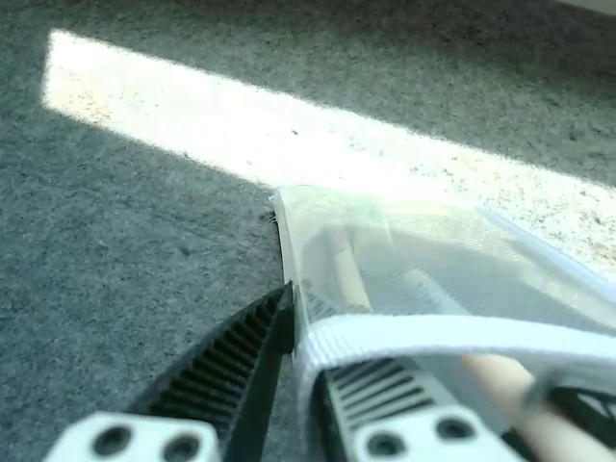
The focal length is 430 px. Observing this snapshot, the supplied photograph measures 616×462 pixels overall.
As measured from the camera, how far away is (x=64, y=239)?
0.280m

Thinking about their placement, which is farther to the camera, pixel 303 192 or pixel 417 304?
pixel 303 192

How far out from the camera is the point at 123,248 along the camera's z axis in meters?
0.278

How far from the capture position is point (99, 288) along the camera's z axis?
0.268 metres

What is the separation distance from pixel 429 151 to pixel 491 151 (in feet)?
0.147

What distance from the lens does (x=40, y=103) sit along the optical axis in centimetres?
32.1

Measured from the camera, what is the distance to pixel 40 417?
23.9 cm

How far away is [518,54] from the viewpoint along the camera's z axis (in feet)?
1.162

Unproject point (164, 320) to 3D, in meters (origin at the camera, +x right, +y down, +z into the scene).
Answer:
(-0.086, 0.054, 0.261)

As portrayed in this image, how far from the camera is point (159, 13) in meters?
0.359

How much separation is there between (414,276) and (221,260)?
12.1cm

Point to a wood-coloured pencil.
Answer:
[346, 277]

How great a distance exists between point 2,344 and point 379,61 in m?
0.323

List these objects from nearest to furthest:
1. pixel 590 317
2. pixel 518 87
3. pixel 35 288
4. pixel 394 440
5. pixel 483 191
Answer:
pixel 394 440, pixel 590 317, pixel 35 288, pixel 483 191, pixel 518 87

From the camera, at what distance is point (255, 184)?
0.300 metres

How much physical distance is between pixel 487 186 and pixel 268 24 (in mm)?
217

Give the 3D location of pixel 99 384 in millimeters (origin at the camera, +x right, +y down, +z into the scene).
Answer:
(-117, 87, 246)

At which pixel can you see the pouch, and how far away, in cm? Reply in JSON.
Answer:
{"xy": [423, 261], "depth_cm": 27.2}

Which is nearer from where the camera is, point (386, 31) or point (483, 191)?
point (483, 191)
